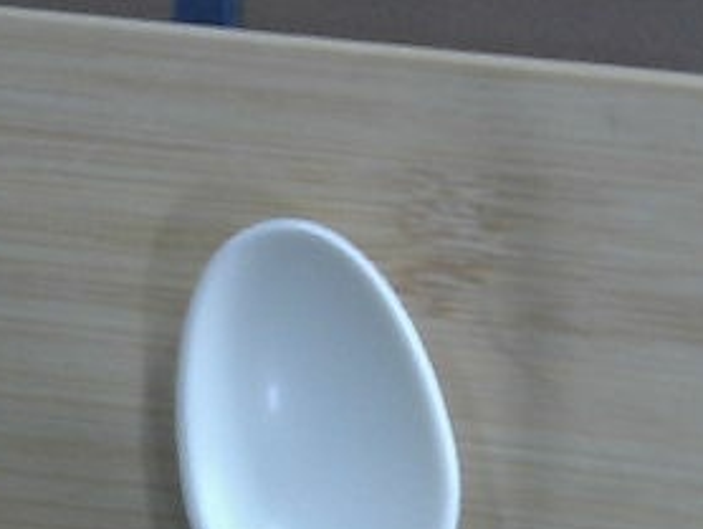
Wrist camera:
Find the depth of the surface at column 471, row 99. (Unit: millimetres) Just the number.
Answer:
159
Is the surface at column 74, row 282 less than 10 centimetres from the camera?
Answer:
No
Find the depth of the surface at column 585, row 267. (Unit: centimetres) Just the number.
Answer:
15.8
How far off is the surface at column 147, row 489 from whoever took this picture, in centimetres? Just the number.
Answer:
15.5
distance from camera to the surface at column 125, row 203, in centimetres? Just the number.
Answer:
15.8
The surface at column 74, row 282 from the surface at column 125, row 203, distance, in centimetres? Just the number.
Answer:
1.3
